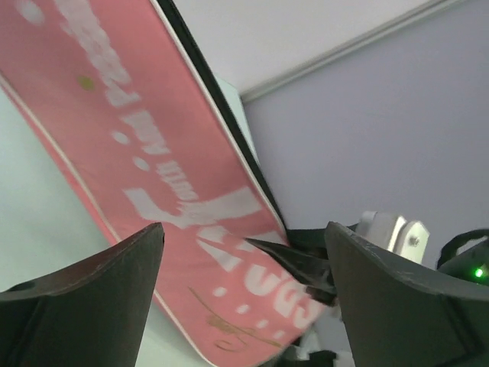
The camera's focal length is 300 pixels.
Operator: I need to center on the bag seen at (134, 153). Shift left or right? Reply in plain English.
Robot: To bring the tool in line with the bag seen at (134, 153), nudge it left.
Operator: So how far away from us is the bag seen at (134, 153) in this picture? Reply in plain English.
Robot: From the viewpoint of this photo, the bag seen at (134, 153) is 10.9 inches away.
